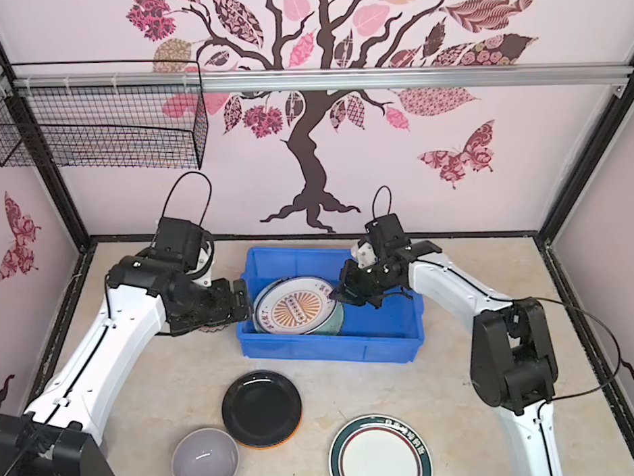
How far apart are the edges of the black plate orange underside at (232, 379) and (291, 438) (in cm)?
15.6
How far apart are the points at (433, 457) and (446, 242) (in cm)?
56.8
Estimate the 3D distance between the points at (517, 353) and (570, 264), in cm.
69.4
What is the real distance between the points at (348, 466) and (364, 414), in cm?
10.1
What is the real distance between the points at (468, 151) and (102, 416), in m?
0.968
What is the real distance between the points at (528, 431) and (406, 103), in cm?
68.3
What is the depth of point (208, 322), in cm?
74.3
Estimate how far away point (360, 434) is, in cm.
90.2
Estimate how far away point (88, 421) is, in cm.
45.2
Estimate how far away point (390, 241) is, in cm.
86.1
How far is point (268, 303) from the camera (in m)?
1.065
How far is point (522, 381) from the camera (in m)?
0.626
